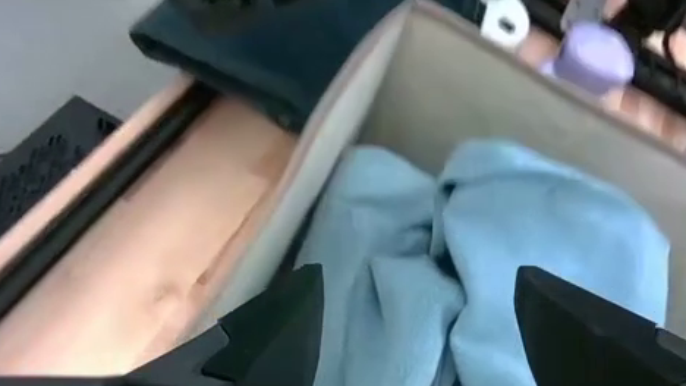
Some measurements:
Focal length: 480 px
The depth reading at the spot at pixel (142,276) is 0.394 metres.
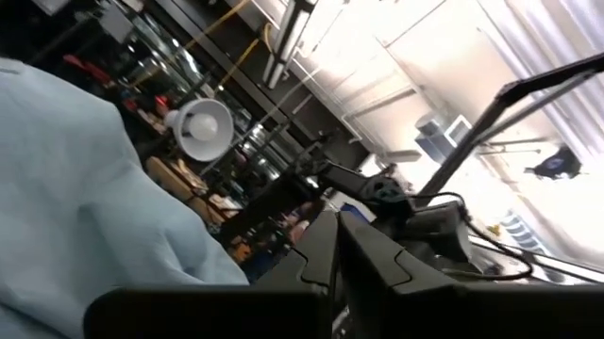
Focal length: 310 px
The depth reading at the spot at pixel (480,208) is 3.661 metres.
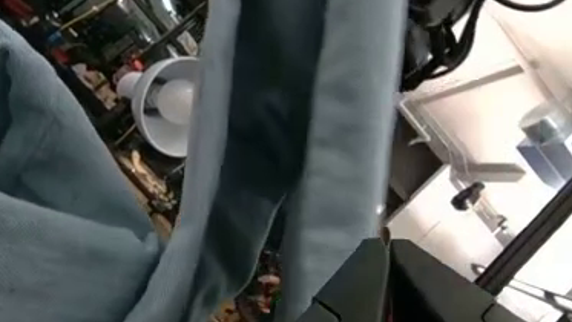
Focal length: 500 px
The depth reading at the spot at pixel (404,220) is 4.729 metres.
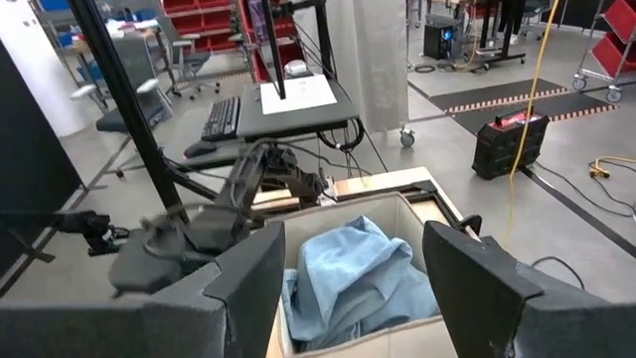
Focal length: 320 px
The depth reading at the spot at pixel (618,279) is 1.584 metres.
